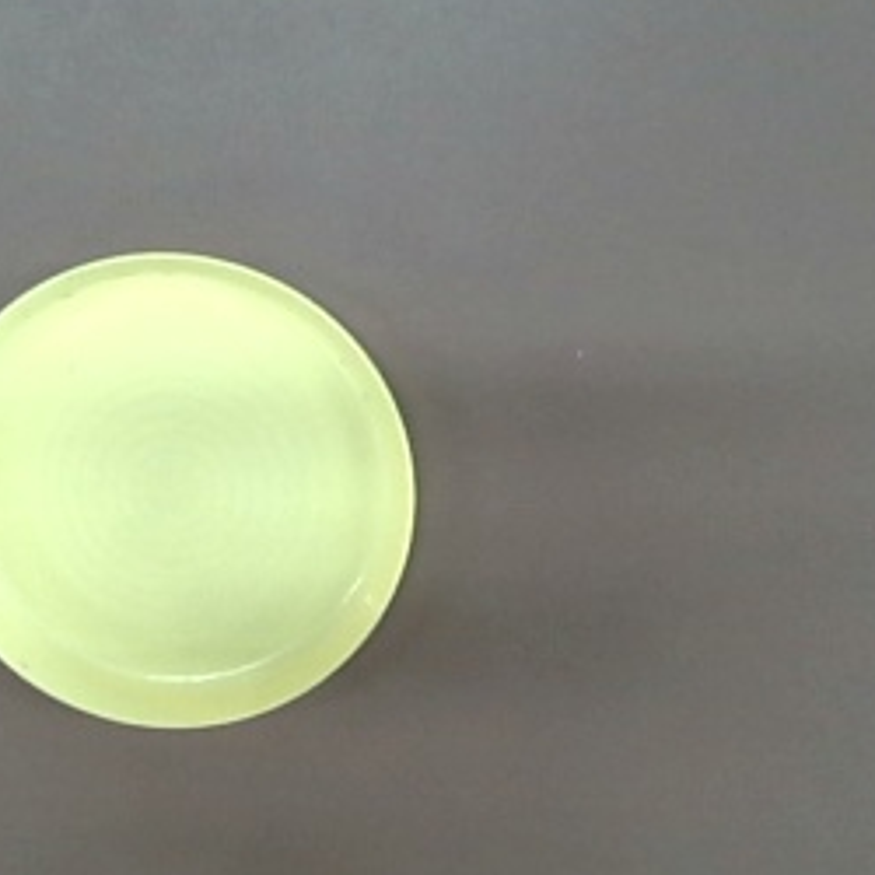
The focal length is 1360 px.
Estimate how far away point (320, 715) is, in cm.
55.5
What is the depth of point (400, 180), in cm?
49.7
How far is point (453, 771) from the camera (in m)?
0.561
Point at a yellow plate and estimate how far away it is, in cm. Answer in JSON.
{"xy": [166, 463], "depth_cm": 52.1}
